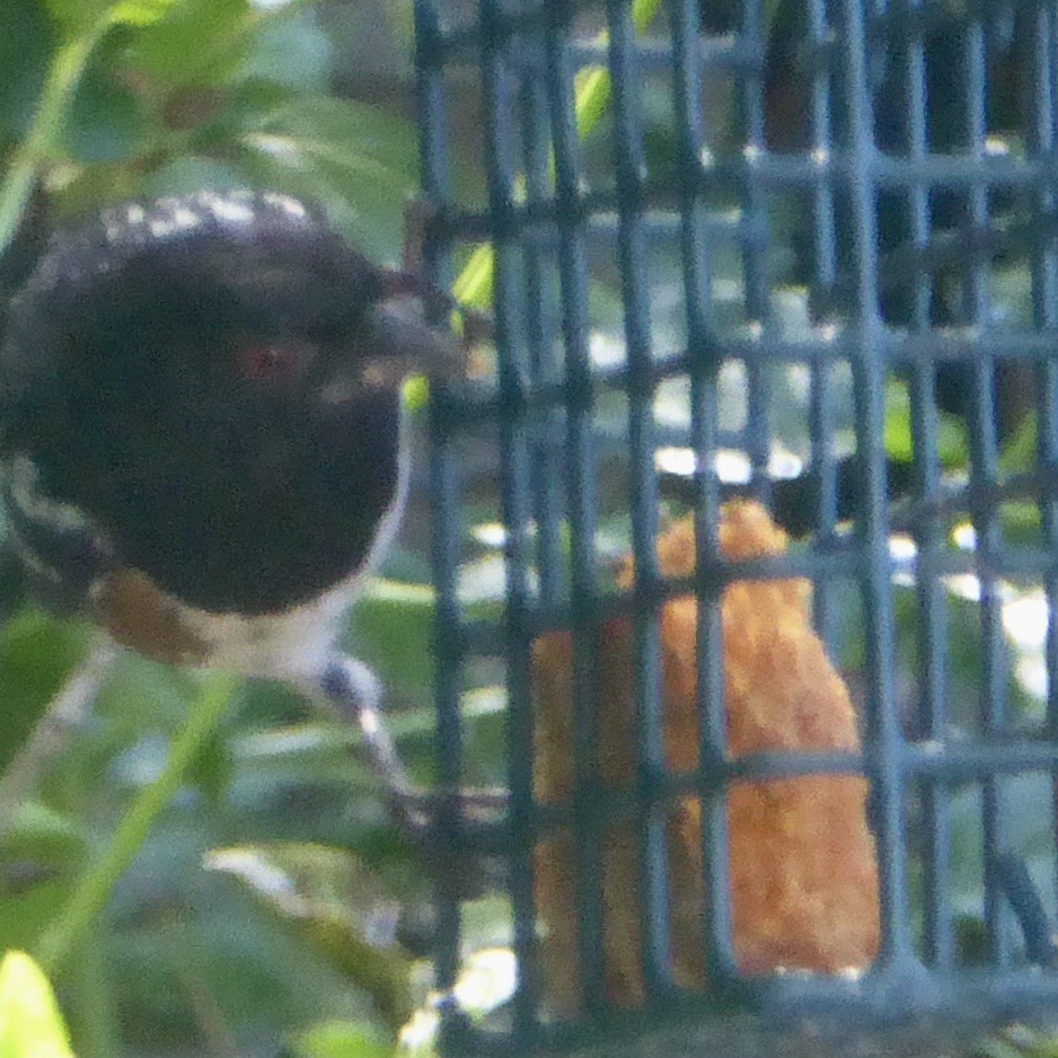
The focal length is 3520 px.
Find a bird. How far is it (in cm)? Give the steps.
Position in the image: (205, 426)
Edge pixels: (100, 210), (390, 791)
Apparent size = √((390 - 100)² + (791 - 210)²) = 649 px
Physical size ≈ 9.4 cm
Distance from the camera = focal length · physical size / apparent size = 3520 · 9.4 / 649 = 51.0 cm
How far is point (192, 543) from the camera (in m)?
0.51
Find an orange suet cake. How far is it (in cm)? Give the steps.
Position in the image: (767, 817)
Edge pixels: (699, 982), (723, 508)
Apparent size = √((723 - 699)² + (982 - 508)²) = 475 px
Physical size ≈ 5.1 cm
Distance from the camera = focal length · physical size / apparent size = 3520 · 5.1 / 475 = 37.8 cm
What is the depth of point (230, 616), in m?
0.51
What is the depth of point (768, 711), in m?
0.37
